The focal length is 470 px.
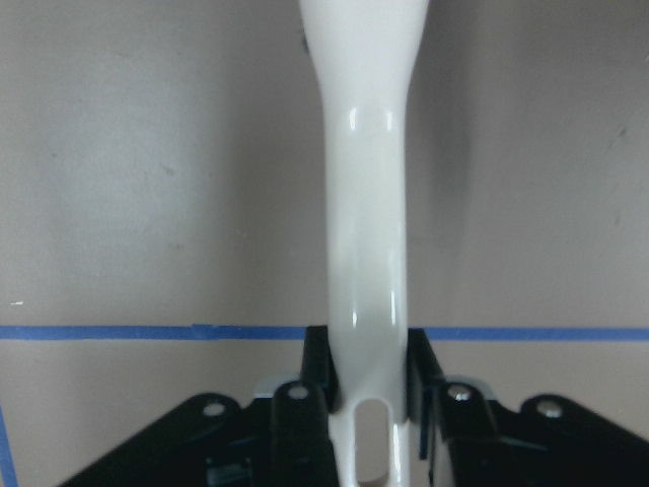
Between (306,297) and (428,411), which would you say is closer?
(428,411)

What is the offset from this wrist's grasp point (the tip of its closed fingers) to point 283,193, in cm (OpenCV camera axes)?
(-4.0, -6.7, 11.7)

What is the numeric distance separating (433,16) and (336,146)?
0.499 ft

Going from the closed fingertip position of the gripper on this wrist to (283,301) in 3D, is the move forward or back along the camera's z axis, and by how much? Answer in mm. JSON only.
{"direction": "forward", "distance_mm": 140}

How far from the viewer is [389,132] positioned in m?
0.136

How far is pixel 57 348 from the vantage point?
0.304 m

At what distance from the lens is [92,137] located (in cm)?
26.3

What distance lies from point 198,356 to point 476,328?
18.2 centimetres

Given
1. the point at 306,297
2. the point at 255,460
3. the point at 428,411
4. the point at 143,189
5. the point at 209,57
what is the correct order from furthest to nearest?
1. the point at 306,297
2. the point at 143,189
3. the point at 209,57
4. the point at 428,411
5. the point at 255,460

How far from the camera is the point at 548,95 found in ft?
0.865

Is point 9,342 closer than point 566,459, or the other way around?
point 566,459

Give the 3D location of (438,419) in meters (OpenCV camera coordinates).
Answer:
(0.024, 0.040, 0.107)

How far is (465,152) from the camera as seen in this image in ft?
0.893

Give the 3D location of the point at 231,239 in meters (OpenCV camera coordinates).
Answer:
(-0.061, -0.001, 0.284)

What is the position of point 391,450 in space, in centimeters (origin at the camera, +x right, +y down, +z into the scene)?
(1.8, 6.2, 14.1)

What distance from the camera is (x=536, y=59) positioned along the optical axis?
0.843 feet

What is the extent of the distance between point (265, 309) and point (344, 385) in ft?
0.550

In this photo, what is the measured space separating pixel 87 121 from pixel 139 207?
0.176 ft

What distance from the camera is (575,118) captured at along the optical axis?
268 millimetres

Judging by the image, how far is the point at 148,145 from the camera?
0.265 metres

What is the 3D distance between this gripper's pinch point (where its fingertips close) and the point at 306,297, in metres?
0.142

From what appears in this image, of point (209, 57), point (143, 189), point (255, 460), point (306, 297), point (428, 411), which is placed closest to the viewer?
point (255, 460)

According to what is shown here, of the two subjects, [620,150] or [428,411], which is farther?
[620,150]

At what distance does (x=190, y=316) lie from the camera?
0.984 ft

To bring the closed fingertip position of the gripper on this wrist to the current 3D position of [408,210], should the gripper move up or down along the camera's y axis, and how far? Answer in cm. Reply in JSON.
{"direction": "up", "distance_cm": 5.7}

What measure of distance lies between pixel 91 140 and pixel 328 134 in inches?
7.17
